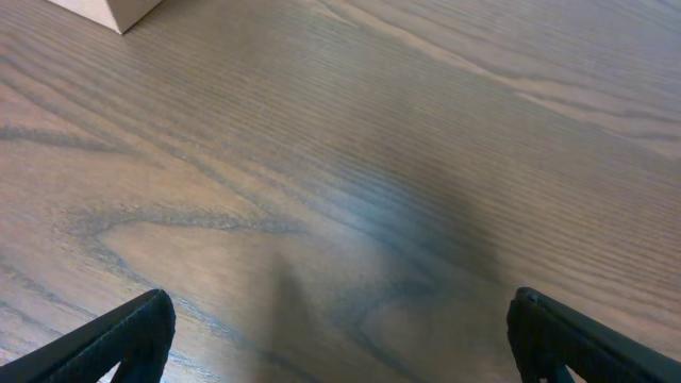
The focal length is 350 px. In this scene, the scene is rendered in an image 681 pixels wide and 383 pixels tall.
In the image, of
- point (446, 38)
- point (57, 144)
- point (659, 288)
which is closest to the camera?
point (57, 144)

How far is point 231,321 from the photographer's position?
16.6cm

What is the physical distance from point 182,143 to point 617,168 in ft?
1.015

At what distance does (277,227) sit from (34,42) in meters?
0.198

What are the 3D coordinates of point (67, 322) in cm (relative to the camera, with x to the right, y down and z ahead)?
(-12.1, 6.0, 15.4)

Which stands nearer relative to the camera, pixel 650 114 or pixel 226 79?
pixel 226 79

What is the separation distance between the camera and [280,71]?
24.3 centimetres

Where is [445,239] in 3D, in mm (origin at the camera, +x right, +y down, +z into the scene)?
(65, 30, 206)

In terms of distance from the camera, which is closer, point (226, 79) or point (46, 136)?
point (46, 136)

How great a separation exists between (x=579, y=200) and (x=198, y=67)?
0.277m

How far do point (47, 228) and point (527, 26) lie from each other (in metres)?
0.399

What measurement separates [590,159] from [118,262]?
0.317 metres

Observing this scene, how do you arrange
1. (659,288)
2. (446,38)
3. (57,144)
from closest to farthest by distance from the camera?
(57,144) < (659,288) < (446,38)

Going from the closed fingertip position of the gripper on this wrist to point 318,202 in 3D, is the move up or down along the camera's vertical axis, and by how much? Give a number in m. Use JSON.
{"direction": "up", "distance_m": 0.027}

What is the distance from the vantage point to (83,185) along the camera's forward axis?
0.599 feet

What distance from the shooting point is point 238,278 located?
17.6 centimetres

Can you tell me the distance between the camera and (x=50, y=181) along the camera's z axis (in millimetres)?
181

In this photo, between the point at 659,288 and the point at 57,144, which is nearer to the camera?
the point at 57,144

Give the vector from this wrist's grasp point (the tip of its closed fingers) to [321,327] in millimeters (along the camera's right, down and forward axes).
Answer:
(-8, 34, 77)

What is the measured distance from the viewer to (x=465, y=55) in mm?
288

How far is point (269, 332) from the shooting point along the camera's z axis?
0.167 meters

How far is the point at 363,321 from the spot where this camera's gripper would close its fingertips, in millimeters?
89

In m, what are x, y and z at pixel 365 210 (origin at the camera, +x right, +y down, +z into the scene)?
(0.017, 0.012, 0.206)

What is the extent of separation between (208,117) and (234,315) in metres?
0.121

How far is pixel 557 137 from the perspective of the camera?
0.262 m

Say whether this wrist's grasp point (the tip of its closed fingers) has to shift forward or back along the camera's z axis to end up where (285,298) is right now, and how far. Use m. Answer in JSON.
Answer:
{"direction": "forward", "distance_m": 0.081}

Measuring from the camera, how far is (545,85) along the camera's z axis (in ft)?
0.946
